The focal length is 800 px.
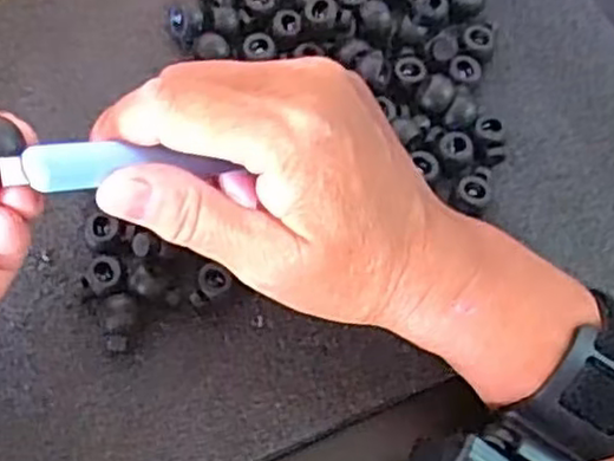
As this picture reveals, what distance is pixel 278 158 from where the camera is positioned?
9.48 inches

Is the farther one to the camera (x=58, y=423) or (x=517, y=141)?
(x=517, y=141)

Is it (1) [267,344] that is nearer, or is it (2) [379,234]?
(2) [379,234]

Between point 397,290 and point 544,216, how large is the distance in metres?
0.123

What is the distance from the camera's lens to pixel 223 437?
300 millimetres

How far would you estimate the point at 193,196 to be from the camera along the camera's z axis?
0.243 metres

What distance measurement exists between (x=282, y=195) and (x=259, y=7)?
0.164 meters

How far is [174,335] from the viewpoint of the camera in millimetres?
319

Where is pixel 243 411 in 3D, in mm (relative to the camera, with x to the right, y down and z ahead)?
(-25, 71, 306)

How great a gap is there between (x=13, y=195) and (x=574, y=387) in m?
0.192

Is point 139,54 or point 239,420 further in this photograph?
point 139,54

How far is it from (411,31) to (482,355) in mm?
170

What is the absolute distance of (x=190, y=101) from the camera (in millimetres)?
238

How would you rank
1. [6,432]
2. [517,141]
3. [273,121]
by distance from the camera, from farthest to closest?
1. [517,141]
2. [6,432]
3. [273,121]

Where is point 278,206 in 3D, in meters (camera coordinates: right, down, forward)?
(-0.010, -0.007, 0.248)

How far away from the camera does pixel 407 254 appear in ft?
0.861

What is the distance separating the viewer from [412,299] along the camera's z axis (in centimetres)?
26.7

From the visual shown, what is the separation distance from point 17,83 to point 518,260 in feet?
0.764

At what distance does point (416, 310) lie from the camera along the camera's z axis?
0.269m

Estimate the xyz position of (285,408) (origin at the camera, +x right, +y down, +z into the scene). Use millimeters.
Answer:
(-9, 70, 309)

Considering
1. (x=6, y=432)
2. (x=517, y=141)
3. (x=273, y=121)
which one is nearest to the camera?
(x=273, y=121)

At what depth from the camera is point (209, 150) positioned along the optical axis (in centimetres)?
24.4

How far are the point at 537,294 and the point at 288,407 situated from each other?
10.2 cm
